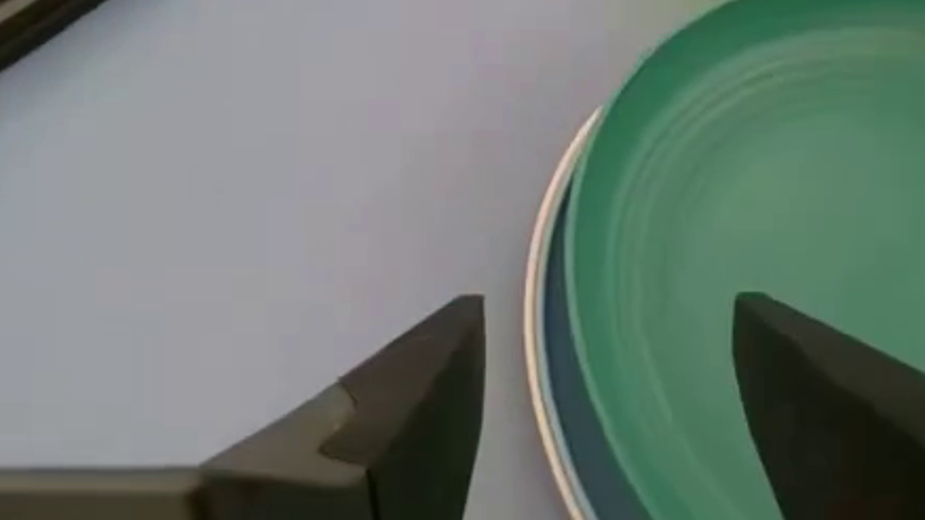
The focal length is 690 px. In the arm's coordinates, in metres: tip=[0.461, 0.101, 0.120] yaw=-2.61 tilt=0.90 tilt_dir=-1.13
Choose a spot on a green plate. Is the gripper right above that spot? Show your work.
Green plate: at (896, 153)
Going straight down, the gripper lands at: (533, 473)
Gap right in the image ≈ 0.134 m
Gap up in the image ≈ 0.114 m
Image right, in the arm's axes = (cos(yaw), sin(yaw)) = (cos(-2.61), sin(-2.61)) = (-0.862, -0.507)
Image up, in the arm's axes = (-sin(yaw), cos(yaw)) = (0.507, -0.862)
Move = gap right × image right + gap up × image up = 0.134 × (-0.862, -0.507) + 0.114 × (0.507, -0.862) = (-0.058, -0.166) m
New position = tip + move = (0.461, 0.101) + (-0.058, -0.166) = (0.403, -0.065) m
Length of the move = √((-0.058)² + (-0.166)²) = 0.176 m
Lined up (within 0.02 m)? 0.176 ≥ 0.02, so no
